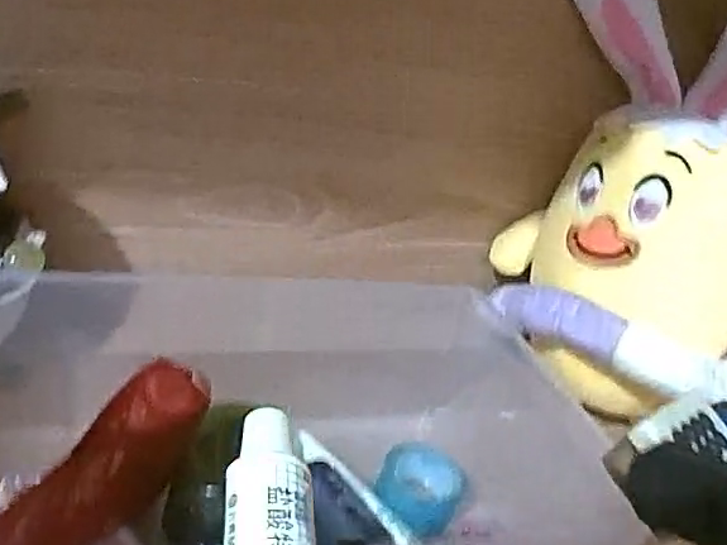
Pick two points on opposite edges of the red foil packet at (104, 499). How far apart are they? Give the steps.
Actual size: about 3.2 cm
Edge pixels: (64, 459), (127, 523)
Size in the image = sqrt((127 - 64)^2 + (523 - 459)^2) = 90 px
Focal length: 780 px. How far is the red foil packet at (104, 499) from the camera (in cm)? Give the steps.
Distance = focal length * actual size / size in the image = 780 * 3.2 / 90 = 27.7 cm
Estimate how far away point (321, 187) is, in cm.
44.3
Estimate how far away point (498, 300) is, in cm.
42.6
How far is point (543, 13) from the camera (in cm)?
40.9
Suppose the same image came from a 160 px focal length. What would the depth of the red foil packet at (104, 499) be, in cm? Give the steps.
Distance = focal length * actual size / size in the image = 160 * 3.2 / 90 = 5.7 cm
